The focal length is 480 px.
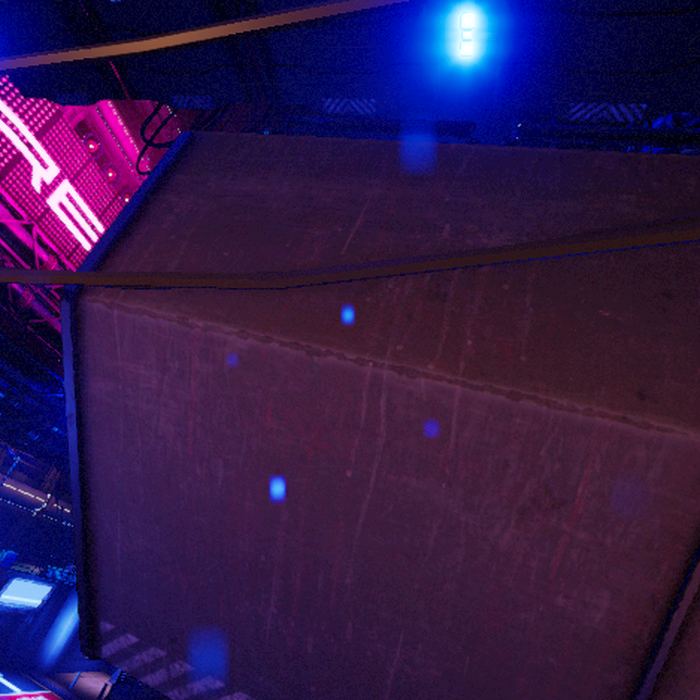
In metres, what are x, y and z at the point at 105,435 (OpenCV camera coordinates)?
(-2.72, 0.95, 5.04)

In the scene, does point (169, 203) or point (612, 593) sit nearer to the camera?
point (612, 593)

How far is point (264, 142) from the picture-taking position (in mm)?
5761

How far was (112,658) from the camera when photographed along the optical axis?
5.80 m

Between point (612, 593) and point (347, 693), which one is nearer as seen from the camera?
point (612, 593)

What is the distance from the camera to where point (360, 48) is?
34.0 ft

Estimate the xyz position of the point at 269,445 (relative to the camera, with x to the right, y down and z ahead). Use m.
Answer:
(-0.76, 0.89, 4.30)

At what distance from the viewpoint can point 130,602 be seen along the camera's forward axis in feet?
17.9

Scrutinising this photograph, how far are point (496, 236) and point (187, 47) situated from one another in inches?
142

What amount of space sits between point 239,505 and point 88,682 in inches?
1317

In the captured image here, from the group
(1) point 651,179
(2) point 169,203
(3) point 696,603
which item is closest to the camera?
(3) point 696,603

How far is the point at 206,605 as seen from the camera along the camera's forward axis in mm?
4985

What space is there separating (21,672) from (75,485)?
99.2ft

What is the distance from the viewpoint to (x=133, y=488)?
5.05 m

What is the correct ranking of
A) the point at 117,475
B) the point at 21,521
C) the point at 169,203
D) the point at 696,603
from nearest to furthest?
1. the point at 696,603
2. the point at 117,475
3. the point at 169,203
4. the point at 21,521

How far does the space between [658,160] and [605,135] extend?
1362 mm

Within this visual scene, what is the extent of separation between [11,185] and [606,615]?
3197cm

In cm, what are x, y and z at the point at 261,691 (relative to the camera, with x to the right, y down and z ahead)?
(-98, 380, 493)

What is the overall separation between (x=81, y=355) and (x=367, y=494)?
3.38 metres

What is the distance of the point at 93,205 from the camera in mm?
30752

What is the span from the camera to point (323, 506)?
13.8 feet

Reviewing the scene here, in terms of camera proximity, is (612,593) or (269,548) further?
(269,548)

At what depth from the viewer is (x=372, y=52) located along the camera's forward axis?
10.4 meters
